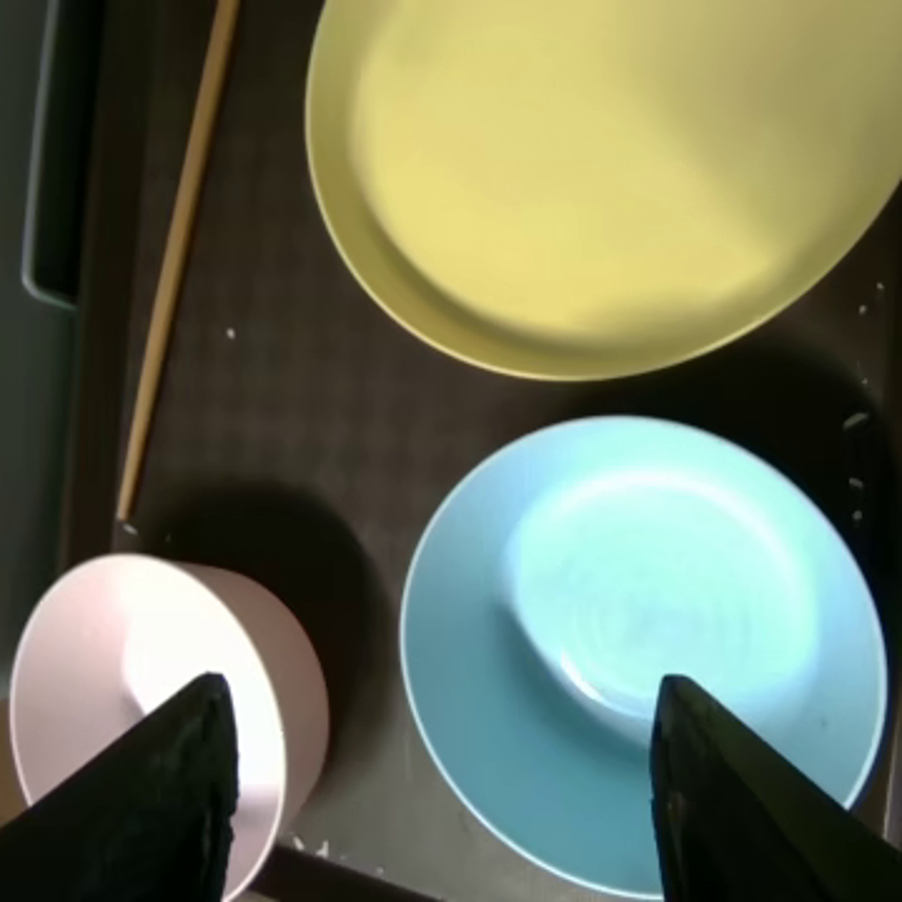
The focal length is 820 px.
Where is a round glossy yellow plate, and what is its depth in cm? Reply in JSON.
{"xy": [610, 166], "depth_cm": 24.8}
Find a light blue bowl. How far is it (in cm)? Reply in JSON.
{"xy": [627, 562], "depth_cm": 24.3}
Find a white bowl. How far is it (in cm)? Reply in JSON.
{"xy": [144, 622], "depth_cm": 30.6}
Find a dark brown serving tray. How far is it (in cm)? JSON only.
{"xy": [326, 424], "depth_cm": 28.9}
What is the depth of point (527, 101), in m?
0.258
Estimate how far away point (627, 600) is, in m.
0.244
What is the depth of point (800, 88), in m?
0.224
